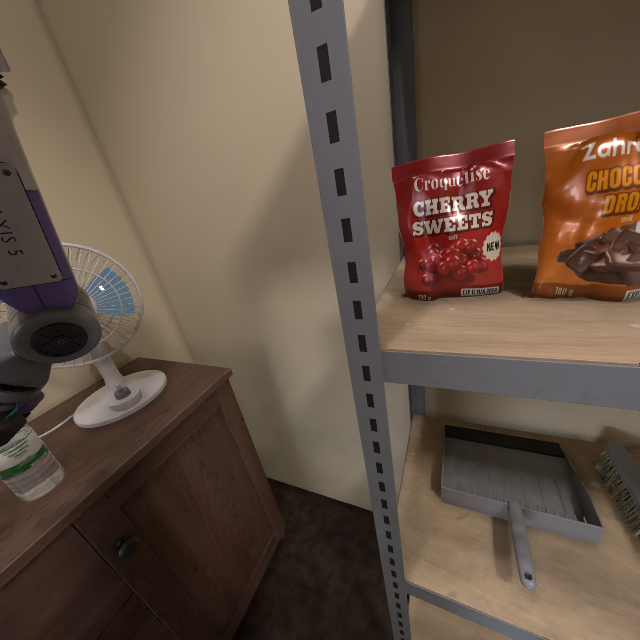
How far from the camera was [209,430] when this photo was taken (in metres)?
0.723

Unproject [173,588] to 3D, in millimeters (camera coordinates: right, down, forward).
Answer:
(-334, 612, 627)

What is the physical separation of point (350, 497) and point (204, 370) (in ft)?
2.701

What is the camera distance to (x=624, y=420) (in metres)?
0.590

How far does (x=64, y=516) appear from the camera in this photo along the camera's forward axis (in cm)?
43.8

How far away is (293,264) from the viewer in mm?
746

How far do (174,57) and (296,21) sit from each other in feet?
2.195

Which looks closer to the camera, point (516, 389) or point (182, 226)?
point (516, 389)

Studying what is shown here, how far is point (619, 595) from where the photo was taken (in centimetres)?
41.2

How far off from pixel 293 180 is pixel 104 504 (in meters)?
0.753

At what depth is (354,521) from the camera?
1.091 metres

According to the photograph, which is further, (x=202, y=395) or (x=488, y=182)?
(x=202, y=395)

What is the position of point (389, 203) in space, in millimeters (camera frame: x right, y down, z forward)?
(148, -248, 584)

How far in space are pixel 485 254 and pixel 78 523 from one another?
2.458ft

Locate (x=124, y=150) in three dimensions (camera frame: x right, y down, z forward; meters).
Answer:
(-0.571, -0.495, 0.802)

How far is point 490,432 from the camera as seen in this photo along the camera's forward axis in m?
0.699

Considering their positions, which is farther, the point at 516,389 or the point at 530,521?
the point at 530,521

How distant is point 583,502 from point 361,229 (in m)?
0.681

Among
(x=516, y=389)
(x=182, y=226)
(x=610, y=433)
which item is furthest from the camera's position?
(x=182, y=226)

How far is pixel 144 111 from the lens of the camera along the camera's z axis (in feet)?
2.361

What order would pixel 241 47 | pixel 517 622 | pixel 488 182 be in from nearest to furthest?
pixel 488 182
pixel 517 622
pixel 241 47

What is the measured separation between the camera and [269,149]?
63.4 centimetres

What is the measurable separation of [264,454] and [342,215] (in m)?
1.269
